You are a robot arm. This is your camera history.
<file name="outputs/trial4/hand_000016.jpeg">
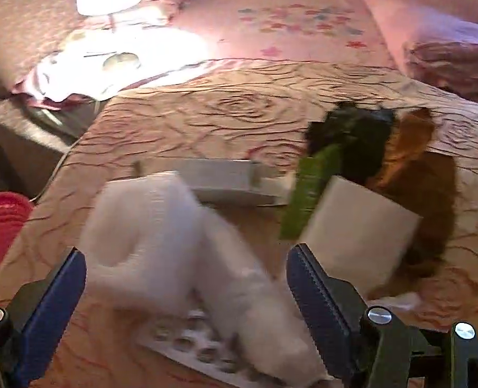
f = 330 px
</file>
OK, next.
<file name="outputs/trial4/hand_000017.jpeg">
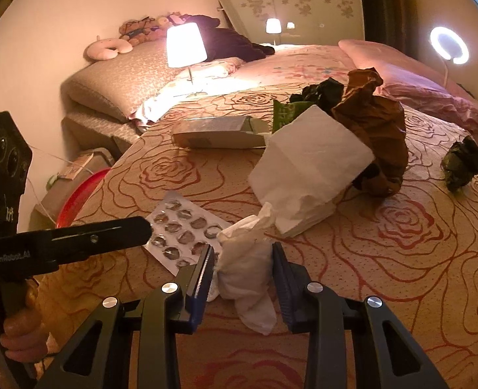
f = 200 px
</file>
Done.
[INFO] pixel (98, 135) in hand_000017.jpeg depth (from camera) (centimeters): 81.3
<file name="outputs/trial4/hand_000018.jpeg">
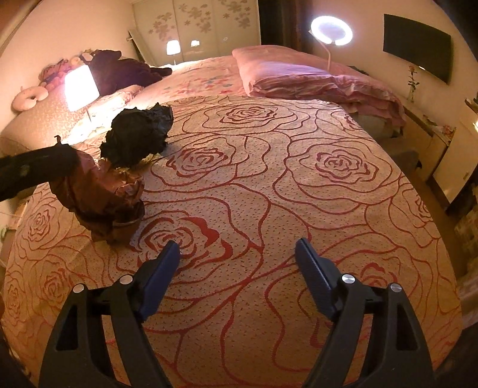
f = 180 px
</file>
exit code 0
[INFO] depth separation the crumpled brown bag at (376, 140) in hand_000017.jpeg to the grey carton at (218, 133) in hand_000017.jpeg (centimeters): 7.9
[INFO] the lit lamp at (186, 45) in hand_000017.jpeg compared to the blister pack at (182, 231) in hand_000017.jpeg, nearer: blister pack
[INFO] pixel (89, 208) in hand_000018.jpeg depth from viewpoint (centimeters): 10.3
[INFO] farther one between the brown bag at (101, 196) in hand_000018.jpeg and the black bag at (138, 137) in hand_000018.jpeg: black bag
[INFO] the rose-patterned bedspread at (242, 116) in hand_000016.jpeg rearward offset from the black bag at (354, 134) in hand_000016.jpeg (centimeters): 11.1
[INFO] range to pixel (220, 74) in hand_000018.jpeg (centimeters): 96.4
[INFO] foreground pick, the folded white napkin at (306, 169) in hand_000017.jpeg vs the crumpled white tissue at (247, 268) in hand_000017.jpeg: crumpled white tissue
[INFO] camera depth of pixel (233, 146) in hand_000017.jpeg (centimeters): 20.9
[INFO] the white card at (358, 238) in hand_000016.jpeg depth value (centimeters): 17.5
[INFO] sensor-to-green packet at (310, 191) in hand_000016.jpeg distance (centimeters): 21.4
